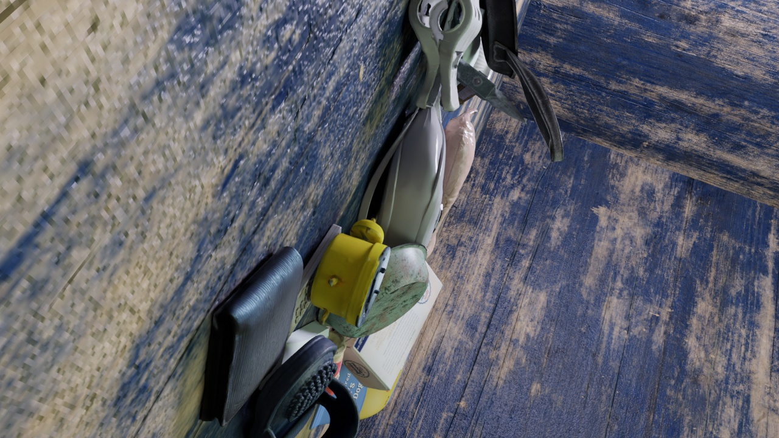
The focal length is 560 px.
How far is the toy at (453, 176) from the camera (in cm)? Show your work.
Edges: (451, 119), (430, 255)
Physical size parallel to the image plane ≈ 23.4 cm
Apparent size = √((451 - 430)² + (255 - 119)²) = 138 px
Depth = focal length · physical size / apparent size = 560 · 23.4 / 138 = 95.0 cm
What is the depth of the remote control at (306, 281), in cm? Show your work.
Edges: (334, 224), (289, 332)
Physical size parallel to the image plane ≈ 11.1 cm
Apparent size = √((334 - 289)² + (332 - 224)²) = 117 px
Depth = focal length · physical size / apparent size = 560 · 11.1 / 117 = 53.1 cm
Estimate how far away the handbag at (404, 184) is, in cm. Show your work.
Edges: (440, 108), (387, 243)
Physical size parallel to the image plane ≈ 19.6 cm
Apparent size = √((440 - 387)² + (243 - 108)²) = 145 px
Depth = focal length · physical size / apparent size = 560 · 19.6 / 145 = 75.7 cm
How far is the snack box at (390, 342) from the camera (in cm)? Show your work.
Edges: (427, 263), (367, 387)
Physical size parallel to the image plane ≈ 21.0 cm
Apparent size = √((427 - 367)² + (387 - 263)²) = 138 px
Depth = focal length · physical size / apparent size = 560 · 21.0 / 138 = 85.2 cm
